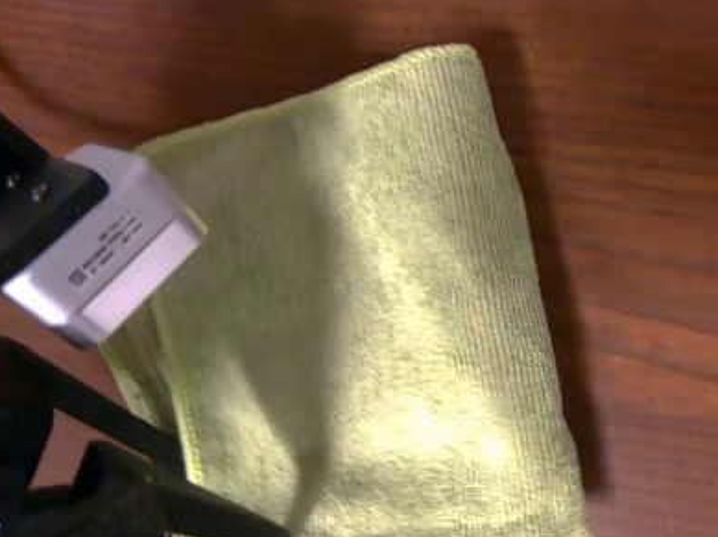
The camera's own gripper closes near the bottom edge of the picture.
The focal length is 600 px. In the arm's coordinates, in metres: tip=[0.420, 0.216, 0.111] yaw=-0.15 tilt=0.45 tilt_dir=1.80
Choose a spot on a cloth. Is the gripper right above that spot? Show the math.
Cloth: pixel (360, 334)
Going straight down, the gripper lands at: (503, 415)
Offset right in the picture: about -0.048 m
Offset up in the picture: about 0.026 m
Picture right, in the arm's axes = (cos(yaw), sin(yaw)) = (cos(-0.15), sin(-0.15)) = (0.989, -0.149)
Picture up, in the arm's axes = (-sin(yaw), cos(yaw)) = (0.149, 0.989)
Move = offset right * picture right + offset up * picture up = -0.048 * (0.989, -0.149) + 0.026 * (0.149, 0.989) = (-0.044, 0.033) m
Target = tip + move = (0.420, 0.216) + (-0.044, 0.033) = (0.376, 0.249) m
Distance to move = sqrt((-0.044)^2 + 0.033^2) = 0.055 m
Lined up (within 0.02 m)? 0.055 >= 0.02, so no
